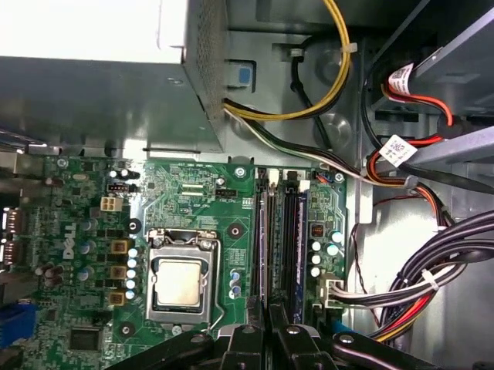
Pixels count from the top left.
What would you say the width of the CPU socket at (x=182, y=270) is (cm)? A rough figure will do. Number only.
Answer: 5
